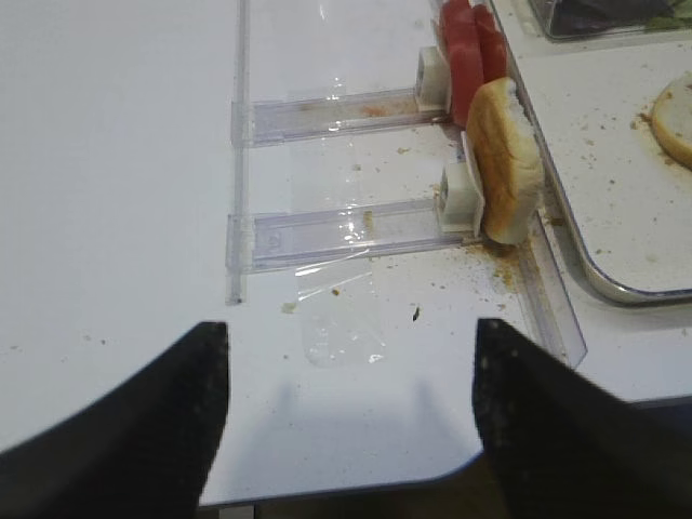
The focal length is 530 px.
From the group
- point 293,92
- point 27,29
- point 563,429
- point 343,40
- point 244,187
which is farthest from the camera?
point 27,29

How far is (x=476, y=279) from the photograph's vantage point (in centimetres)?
30.5

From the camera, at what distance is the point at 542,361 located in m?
0.10

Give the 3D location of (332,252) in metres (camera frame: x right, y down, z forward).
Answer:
(-0.009, 0.011, 0.321)

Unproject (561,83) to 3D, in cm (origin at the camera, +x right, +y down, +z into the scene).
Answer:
(15.3, -10.8, 38.2)

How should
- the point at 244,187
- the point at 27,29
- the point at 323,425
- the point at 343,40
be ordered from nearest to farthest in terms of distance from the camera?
the point at 323,425 → the point at 244,187 → the point at 343,40 → the point at 27,29

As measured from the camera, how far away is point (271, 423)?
0.27m

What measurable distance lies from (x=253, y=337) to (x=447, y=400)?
0.358 feet

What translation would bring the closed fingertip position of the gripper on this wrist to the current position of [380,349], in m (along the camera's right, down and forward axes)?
(0.017, 0.034, 0.165)

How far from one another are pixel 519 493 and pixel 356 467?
6.92 inches

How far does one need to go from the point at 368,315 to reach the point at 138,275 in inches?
5.56

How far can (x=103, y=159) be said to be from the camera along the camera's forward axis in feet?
1.23

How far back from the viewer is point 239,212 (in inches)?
13.47

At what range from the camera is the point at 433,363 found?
280 mm

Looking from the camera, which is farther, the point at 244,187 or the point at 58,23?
the point at 58,23

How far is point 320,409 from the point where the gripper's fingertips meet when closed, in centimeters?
16.3

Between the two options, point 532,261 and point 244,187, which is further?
point 244,187

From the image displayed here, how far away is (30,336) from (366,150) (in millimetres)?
233

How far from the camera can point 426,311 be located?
296 millimetres

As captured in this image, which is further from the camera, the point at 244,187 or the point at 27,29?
the point at 27,29

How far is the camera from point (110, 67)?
430mm

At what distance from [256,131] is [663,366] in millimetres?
287

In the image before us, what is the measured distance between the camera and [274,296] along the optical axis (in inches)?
12.10

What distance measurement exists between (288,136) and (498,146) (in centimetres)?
16.3

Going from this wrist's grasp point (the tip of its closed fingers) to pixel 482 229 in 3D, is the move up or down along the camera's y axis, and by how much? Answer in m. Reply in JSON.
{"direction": "up", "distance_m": 0.031}

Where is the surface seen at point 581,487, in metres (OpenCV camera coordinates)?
(0.031, 0.033, 0.070)

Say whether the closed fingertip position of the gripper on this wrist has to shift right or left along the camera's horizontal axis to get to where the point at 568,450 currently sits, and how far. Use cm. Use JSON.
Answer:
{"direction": "right", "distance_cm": 3.0}
